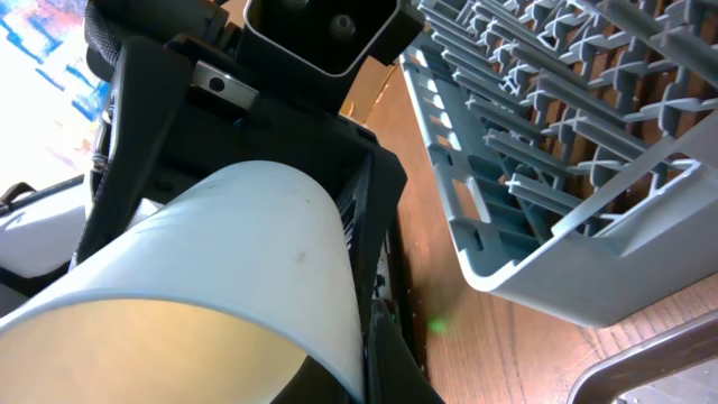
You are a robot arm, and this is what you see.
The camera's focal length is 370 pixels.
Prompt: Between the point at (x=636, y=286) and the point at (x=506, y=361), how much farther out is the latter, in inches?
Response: 3.9 inches

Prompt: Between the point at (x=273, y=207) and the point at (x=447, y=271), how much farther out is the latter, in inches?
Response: 12.9 inches

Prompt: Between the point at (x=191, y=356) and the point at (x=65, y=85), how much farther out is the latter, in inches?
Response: 29.8 inches

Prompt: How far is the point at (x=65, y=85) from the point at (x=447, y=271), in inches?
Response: 38.6 inches

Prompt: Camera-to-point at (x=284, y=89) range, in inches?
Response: 5.9 inches

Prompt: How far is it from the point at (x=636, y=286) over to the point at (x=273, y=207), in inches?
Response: 8.9 inches

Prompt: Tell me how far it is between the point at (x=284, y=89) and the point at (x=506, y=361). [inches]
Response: 11.6 inches

